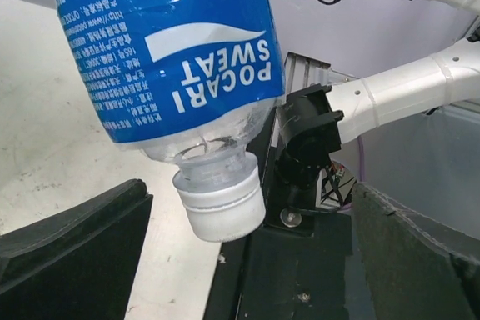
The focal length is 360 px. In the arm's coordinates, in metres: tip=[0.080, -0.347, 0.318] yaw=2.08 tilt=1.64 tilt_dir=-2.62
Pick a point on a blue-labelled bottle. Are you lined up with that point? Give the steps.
Blue-labelled bottle: at (162, 4)
Spot straight below the gripper: below the image
Offset right in the image ~ -0.038 m
Offset up in the image ~ 0.006 m
Image right, in the arm's axes = (cos(yaw), sin(yaw)) = (cos(2.08), sin(2.08)) = (-0.487, 0.873)
Image up, in the arm's axes = (-sin(yaw), cos(yaw)) = (-0.873, -0.487)
Move = offset right * image right + offset up * image up = -0.038 * (-0.487, 0.873) + 0.006 * (-0.873, -0.487) = (0.013, -0.036) m
New position = tip + move = (0.080, -0.347) + (0.013, -0.036) = (0.093, -0.383) m
Distance to move = sqrt(0.013**2 + (-0.036)**2) = 0.038 m
Lined up (within 0.02 m)? 0.038 >= 0.02, so no
